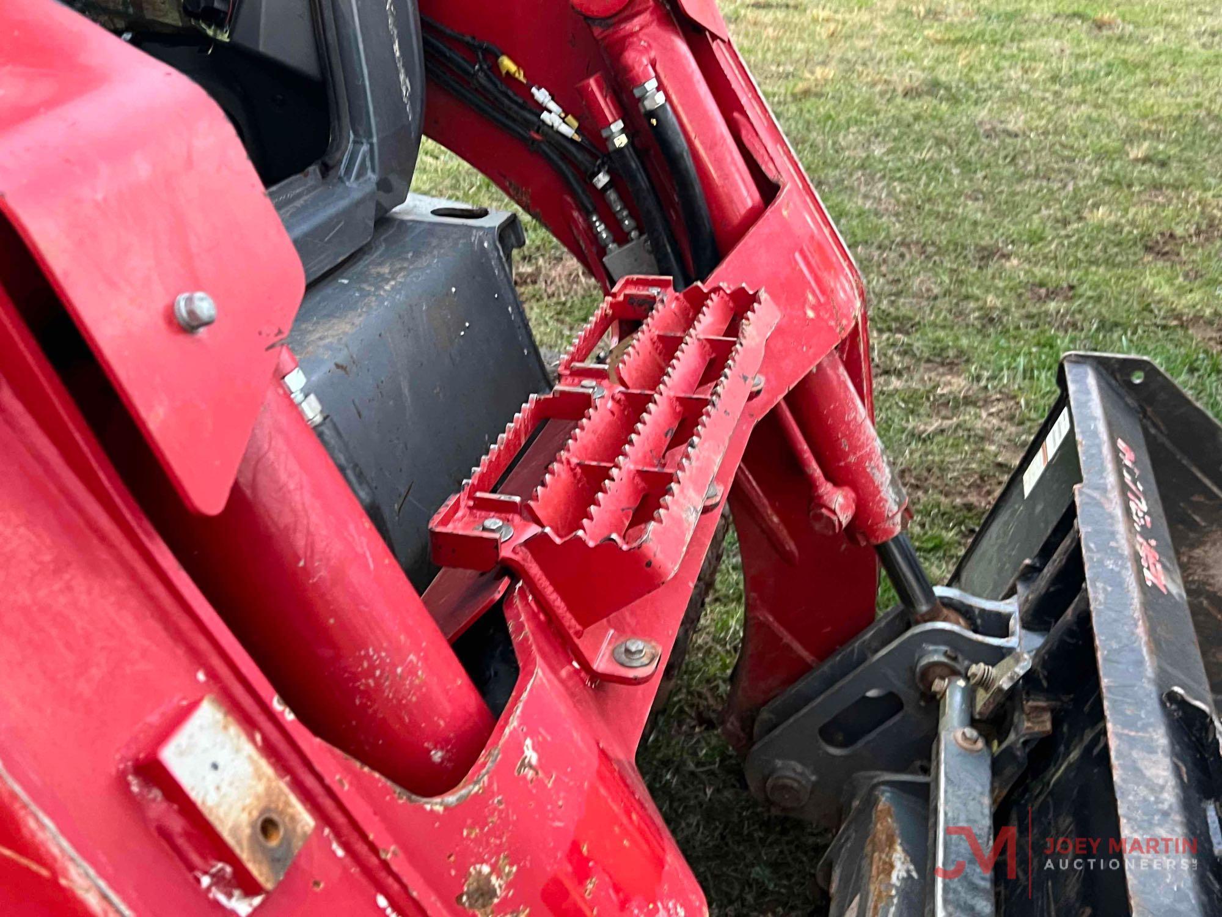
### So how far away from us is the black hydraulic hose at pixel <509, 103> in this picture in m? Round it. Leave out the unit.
2.1

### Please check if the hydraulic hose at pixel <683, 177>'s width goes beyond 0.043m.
No

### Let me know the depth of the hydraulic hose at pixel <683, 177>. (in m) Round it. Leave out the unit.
2.0

